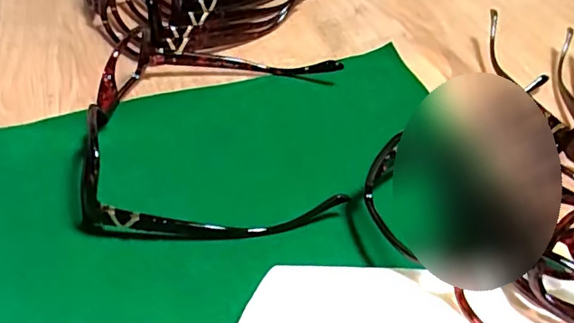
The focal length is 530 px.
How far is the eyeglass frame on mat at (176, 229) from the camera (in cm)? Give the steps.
Opposite edges: (79, 197), (349, 197)
True size ~ 16.3 cm
Size in the image = 349 - 79 = 270 px
Distance from the camera = focal length * true size / size in the image = 530 * 16.3 / 270 = 32.0 cm
